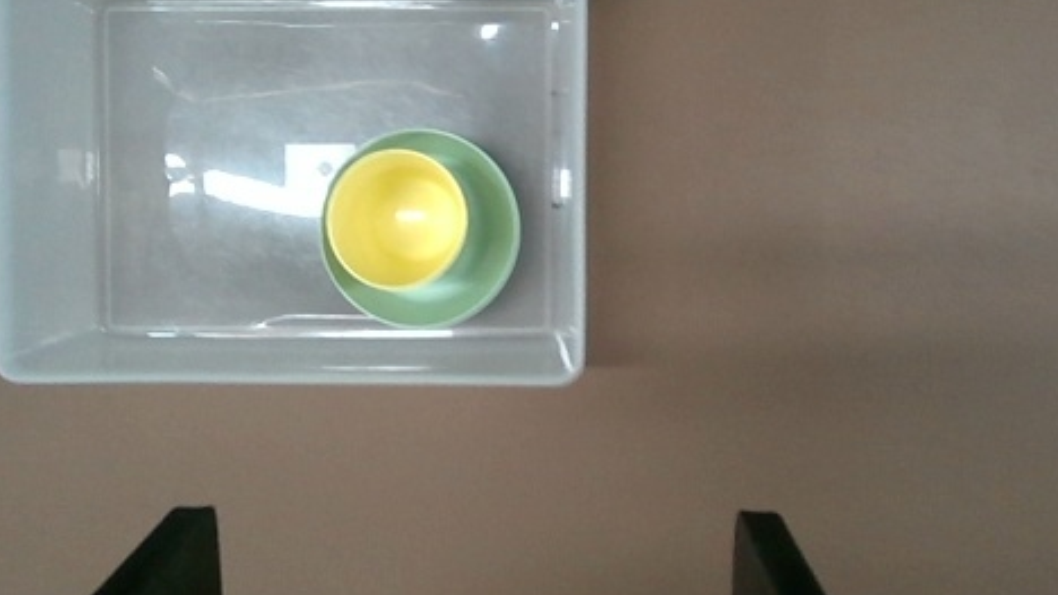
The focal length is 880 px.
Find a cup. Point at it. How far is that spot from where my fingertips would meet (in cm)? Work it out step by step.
Where the fingertips would meet: pixel (476, 565), depth ≈ 16.4 cm
Cup: pixel (401, 218), depth ≈ 50.4 cm
Forward = object depth − fingertip depth = 50.4 − 16.4 = 34.0 cm
Right of the fingertips ≈ -6.4 cm
Down from the fingertips ≈ -7.1 cm
Total distance = √(forward² + right² + down²) = √(34.0² + (-6.4)² + (-7.1)²) = 35.3 cm
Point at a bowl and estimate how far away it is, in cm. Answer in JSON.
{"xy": [491, 265], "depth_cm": 53.2}
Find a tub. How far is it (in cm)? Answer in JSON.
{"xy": [30, 182], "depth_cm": 50.2}
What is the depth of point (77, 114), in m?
0.547
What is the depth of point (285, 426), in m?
0.574
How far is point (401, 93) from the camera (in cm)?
56.8
